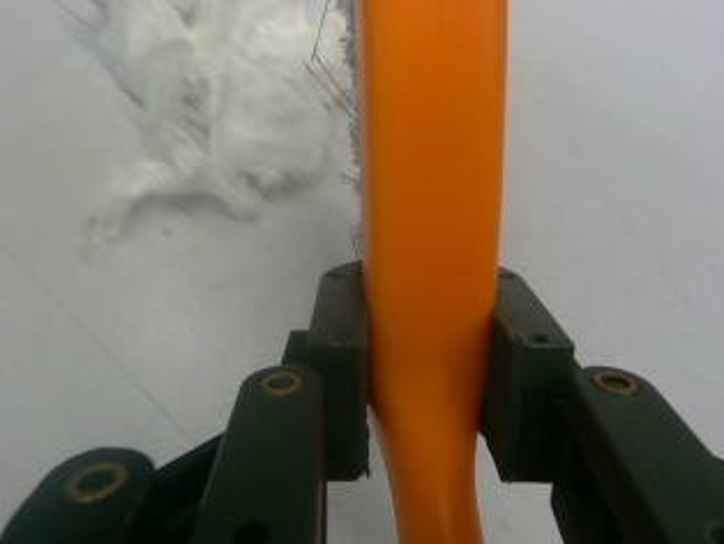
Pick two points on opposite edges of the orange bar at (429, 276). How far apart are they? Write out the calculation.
Real size: about 2.2 cm
Endpoints: (365, 276), (494, 276)
Size in pixels = 494 - 365 = 129 px
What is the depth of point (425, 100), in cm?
7.5
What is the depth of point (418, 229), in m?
0.08
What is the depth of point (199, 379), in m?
0.17
